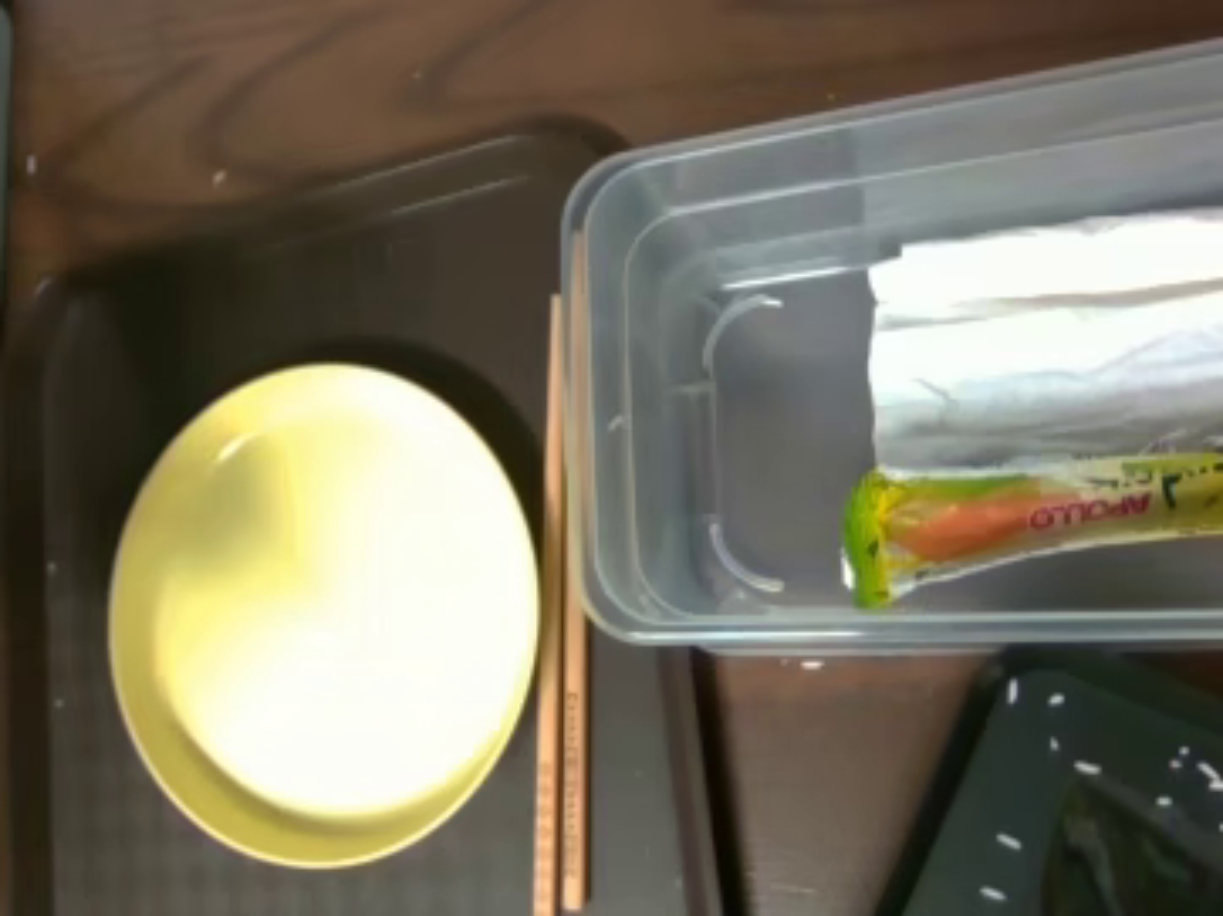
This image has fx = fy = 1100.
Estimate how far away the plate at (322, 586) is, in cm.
41.8
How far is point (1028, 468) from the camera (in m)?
0.32
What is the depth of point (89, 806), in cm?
45.9
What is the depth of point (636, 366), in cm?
32.5
